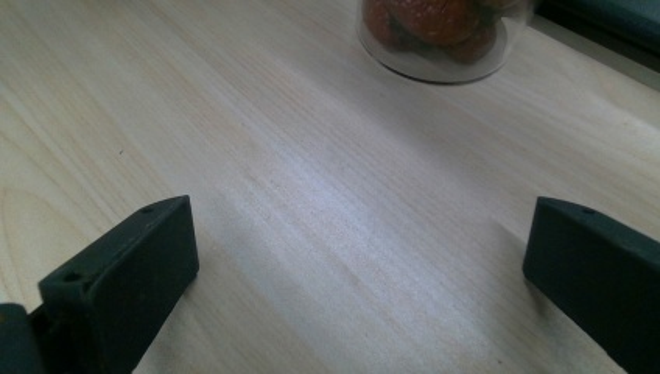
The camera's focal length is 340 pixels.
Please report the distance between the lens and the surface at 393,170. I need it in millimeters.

roughly 111 millimeters

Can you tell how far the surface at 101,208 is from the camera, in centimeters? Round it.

roughly 11 centimeters

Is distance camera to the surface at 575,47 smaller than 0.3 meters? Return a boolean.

true

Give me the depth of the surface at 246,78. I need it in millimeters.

roughly 129 millimeters

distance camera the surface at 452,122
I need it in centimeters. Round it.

roughly 12 centimeters

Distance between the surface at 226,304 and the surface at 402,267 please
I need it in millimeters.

roughly 50 millimeters

